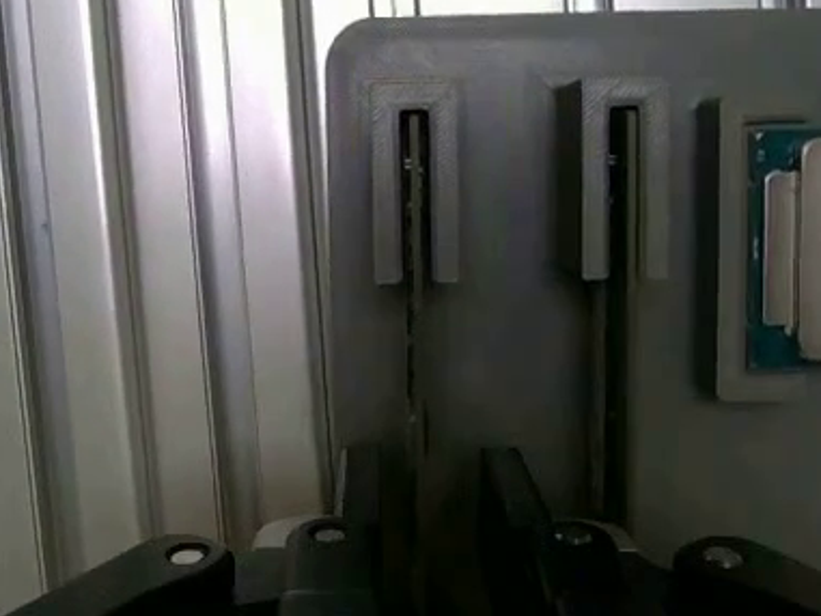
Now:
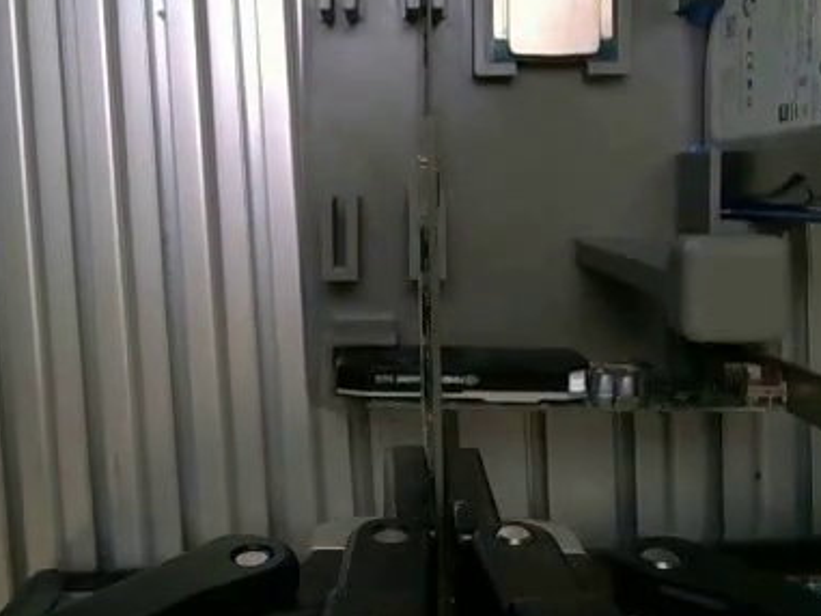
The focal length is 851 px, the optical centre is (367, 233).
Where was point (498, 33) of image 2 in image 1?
[772, 312]
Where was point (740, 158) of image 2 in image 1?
out of view
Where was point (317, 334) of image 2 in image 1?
out of view
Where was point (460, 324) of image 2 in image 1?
out of view
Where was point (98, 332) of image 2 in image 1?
out of view
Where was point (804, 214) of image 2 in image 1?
out of view
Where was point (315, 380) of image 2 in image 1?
out of view
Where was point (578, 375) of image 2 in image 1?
out of view
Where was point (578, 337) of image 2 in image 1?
out of view
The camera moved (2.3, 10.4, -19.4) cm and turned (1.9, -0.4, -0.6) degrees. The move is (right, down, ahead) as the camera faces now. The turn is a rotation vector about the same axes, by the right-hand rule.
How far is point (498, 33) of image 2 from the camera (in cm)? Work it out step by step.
Same point in image 1: (772, 312)
Lens distortion: small
Corrected for the turn = (772, 312) rotated by (-1.9, 0.4, 0.6) degrees = (780, 345)
Shift in y = 345 − 33 = 312 px
Pixels from centre = 345 − 233 = 112 px
Depth = (focal length × move down − pixels from centre × move ahead) ÷ shift = (851 × 10.4 − 112 × (-19.4)) ÷ 312 = (8850.4 − (-2172.8)) ÷ 312 = 11023.2 ÷ 312 = 35.3 cm
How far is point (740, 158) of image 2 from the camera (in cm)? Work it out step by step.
Same point in image 1: out of view, so can't triangulate
Depth ≈ 32.5 cm
